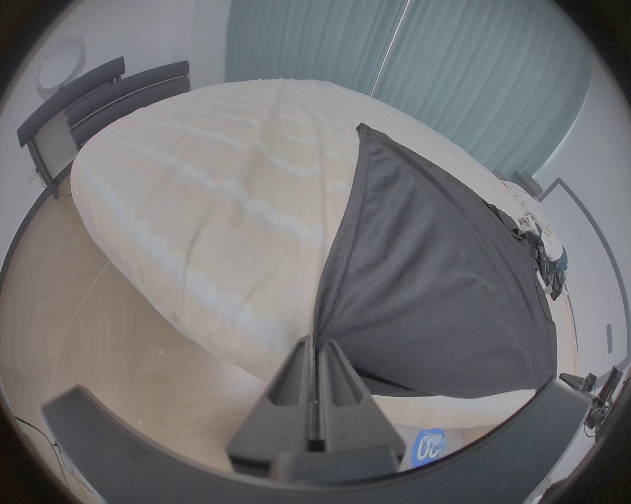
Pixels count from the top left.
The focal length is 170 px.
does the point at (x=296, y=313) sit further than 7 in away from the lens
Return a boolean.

false

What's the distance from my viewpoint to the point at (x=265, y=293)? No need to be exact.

0.10 m or so.

